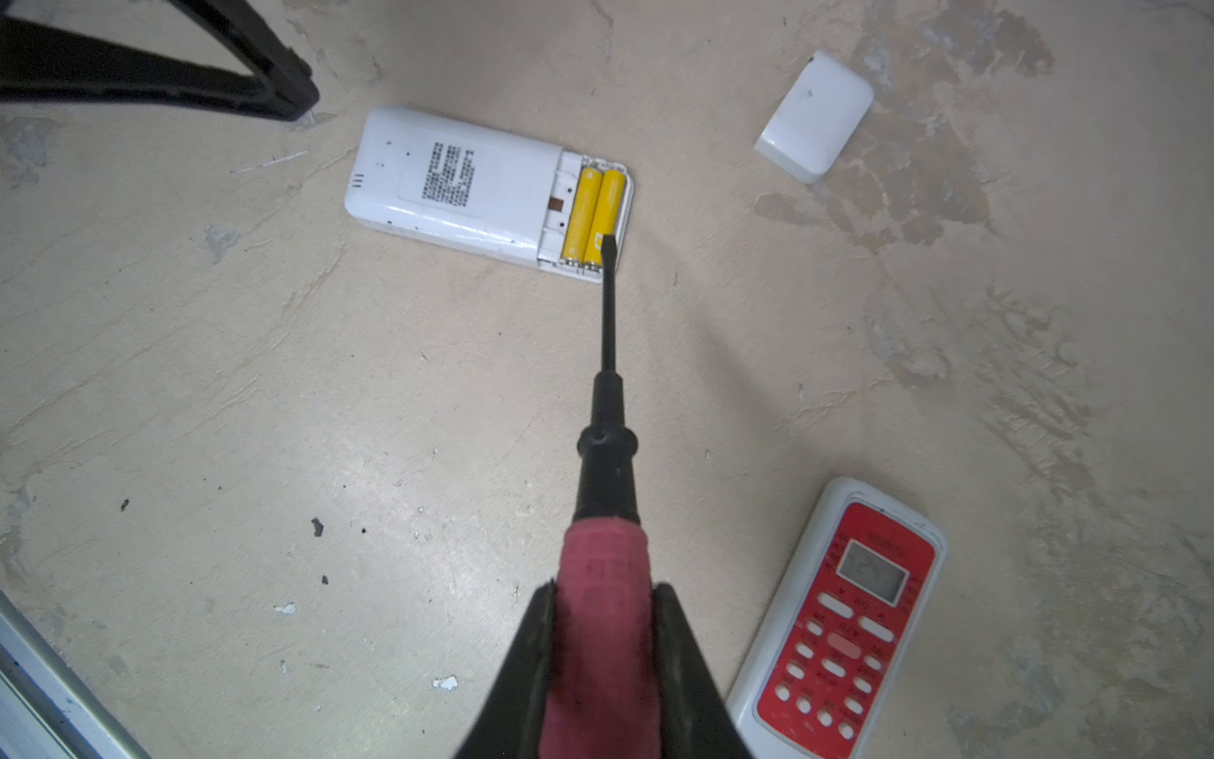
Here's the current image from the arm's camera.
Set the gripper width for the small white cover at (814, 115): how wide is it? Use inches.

1.4 inches

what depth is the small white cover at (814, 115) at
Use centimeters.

20.5 centimeters

